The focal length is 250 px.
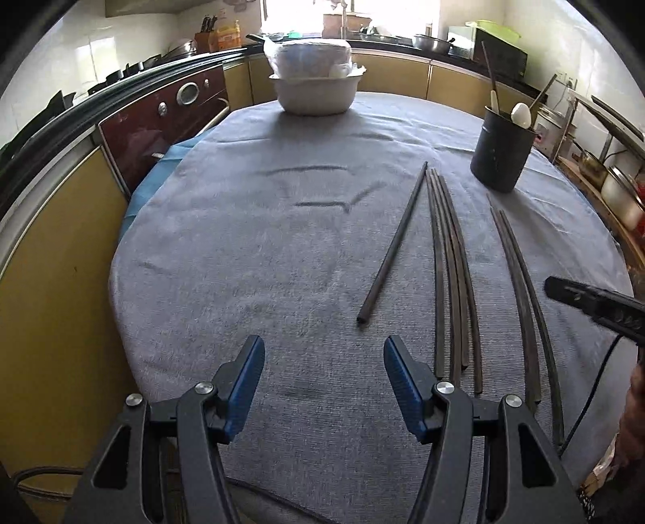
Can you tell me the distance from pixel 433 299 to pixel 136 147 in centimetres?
44.6

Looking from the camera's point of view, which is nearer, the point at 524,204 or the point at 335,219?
the point at 335,219

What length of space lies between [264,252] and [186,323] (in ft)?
0.272

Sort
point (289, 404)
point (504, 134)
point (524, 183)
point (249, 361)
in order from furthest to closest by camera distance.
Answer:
point (524, 183), point (504, 134), point (289, 404), point (249, 361)

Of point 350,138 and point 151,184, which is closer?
point 151,184

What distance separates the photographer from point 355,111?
415 millimetres

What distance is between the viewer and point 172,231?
0.214 meters

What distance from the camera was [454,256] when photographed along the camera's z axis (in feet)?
0.617

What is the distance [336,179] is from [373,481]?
0.268 metres

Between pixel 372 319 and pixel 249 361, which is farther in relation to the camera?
pixel 372 319

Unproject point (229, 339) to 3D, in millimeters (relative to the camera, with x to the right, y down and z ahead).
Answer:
(-61, 41, 152)

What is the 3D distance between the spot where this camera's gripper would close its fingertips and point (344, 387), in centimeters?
3.3

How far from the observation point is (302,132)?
0.343 m

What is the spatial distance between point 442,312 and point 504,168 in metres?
0.233

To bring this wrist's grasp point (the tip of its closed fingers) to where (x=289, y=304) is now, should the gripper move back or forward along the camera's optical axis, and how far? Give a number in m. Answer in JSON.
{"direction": "forward", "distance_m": 0.037}

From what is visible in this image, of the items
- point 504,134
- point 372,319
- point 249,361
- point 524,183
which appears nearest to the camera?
point 249,361

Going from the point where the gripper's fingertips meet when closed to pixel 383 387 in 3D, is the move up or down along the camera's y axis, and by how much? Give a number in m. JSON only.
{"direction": "down", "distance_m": 0.031}

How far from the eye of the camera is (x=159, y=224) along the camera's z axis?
0.221 metres

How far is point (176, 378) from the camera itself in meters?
0.134

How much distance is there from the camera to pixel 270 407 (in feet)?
0.417

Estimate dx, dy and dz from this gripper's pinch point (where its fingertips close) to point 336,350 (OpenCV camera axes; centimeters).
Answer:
(0.9, 1.1, 1.7)

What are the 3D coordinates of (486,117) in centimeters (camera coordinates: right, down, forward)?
(21.0, -20.4, 21.5)

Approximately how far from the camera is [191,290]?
0.174 metres

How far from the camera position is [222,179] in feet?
0.868

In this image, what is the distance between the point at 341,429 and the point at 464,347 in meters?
0.096

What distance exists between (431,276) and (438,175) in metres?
0.165

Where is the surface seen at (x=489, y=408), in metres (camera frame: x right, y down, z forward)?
(0.060, 0.048, 0.065)
